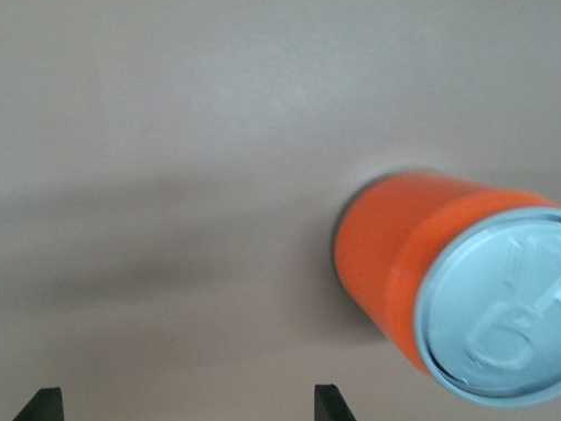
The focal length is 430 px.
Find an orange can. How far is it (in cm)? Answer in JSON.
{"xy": [453, 262], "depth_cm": 34.8}
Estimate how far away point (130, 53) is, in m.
0.473
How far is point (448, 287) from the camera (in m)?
0.352
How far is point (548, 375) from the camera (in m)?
0.380
